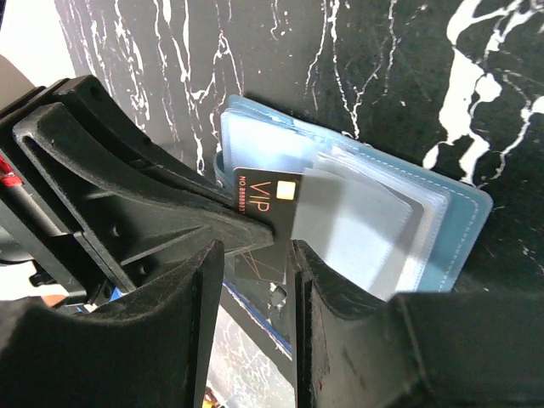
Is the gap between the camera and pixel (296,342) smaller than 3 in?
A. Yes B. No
B. No
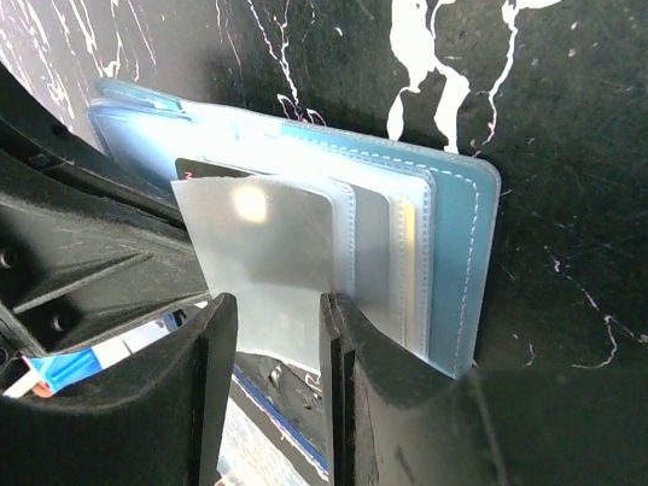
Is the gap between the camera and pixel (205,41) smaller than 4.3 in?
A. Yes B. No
B. No
